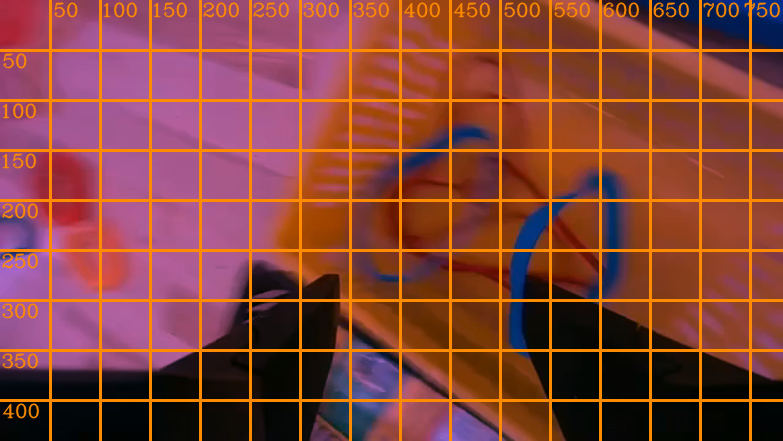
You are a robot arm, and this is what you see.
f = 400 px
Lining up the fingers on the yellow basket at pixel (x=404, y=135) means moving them 6 mm left and 31 mm up.
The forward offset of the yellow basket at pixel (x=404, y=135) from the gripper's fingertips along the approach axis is 72 mm.
